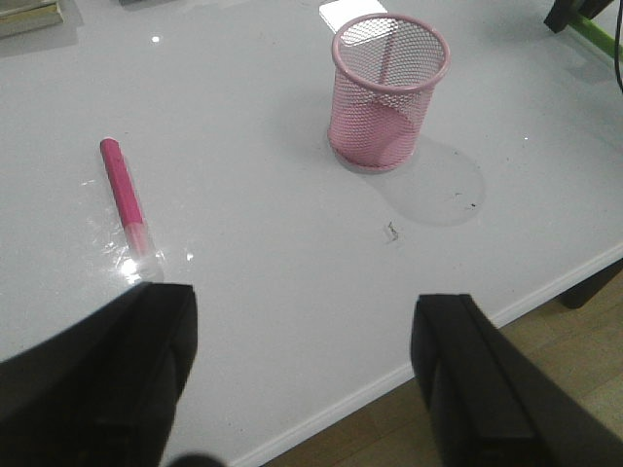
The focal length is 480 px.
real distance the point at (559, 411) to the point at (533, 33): 551 millimetres
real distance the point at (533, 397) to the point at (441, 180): 355 millimetres
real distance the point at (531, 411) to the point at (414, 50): 357 millimetres
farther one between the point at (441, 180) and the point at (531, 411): The point at (441, 180)
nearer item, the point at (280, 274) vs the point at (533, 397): The point at (533, 397)
